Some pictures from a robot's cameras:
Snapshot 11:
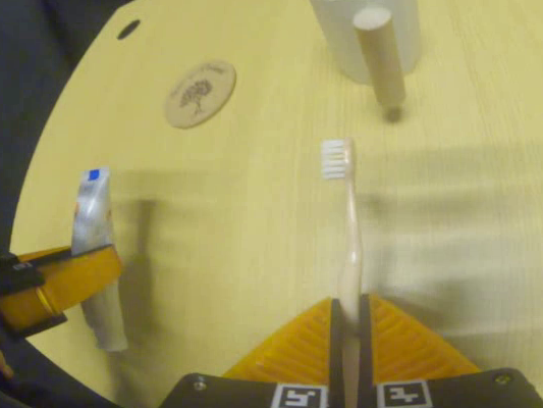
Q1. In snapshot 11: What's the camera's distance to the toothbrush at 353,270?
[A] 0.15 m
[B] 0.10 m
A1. [A] 0.15 m

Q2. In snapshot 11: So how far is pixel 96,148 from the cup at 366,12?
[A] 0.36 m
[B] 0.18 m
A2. [A] 0.36 m

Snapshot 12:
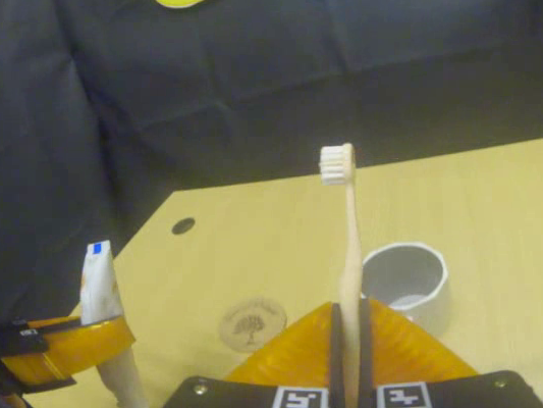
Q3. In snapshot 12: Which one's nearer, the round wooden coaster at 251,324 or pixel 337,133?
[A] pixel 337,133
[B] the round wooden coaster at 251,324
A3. [B] the round wooden coaster at 251,324

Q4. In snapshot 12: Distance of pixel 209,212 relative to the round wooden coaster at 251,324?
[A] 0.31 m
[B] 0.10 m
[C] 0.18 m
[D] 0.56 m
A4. [A] 0.31 m

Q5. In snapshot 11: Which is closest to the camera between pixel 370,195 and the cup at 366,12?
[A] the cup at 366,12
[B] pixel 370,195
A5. [A] the cup at 366,12

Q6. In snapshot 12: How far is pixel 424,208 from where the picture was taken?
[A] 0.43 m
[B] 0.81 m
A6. [A] 0.43 m

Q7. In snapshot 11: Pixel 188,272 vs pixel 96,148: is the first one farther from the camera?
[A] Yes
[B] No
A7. [B] No

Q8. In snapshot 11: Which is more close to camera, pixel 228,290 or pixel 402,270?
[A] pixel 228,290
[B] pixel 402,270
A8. [B] pixel 402,270

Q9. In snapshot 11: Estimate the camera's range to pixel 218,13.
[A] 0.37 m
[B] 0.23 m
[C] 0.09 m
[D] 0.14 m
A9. [A] 0.37 m

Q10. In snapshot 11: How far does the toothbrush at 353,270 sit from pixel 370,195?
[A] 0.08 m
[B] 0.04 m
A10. [A] 0.08 m

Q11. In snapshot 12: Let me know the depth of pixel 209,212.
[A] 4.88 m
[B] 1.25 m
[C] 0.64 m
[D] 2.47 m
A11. [C] 0.64 m

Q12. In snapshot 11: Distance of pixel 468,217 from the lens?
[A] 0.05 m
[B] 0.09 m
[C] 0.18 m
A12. [C] 0.18 m

